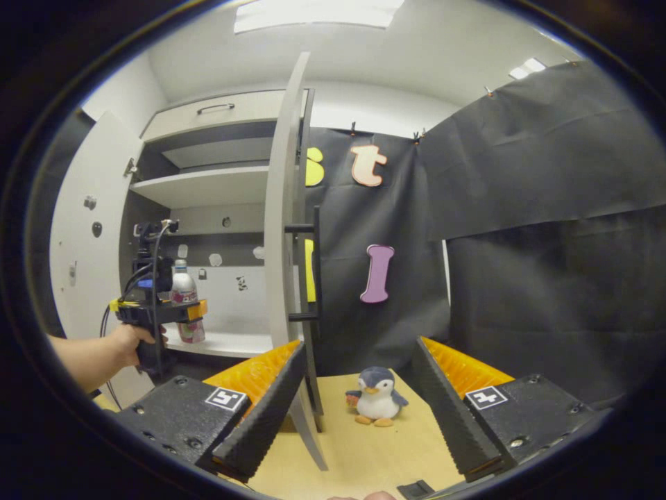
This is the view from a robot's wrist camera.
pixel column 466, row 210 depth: 72.9 cm
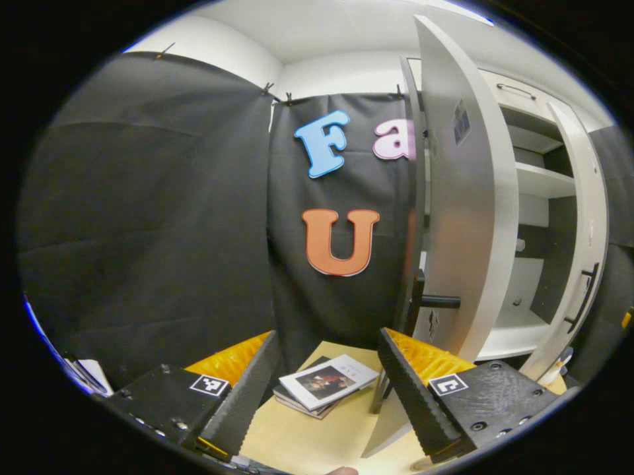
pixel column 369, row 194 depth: 81.1 cm
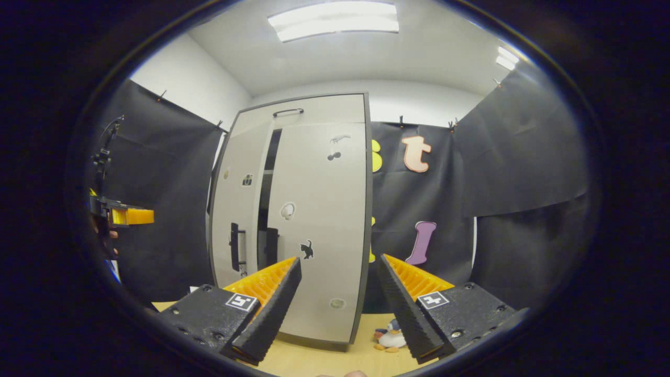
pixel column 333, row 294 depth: 34.0 cm
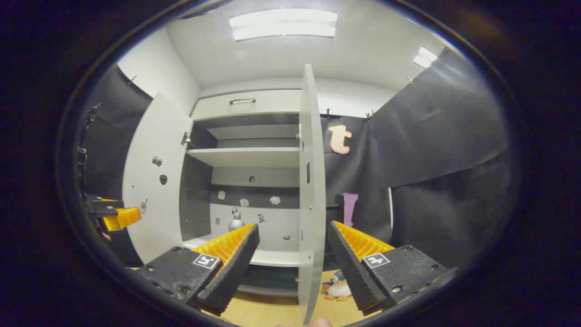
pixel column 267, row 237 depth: 60.0 cm
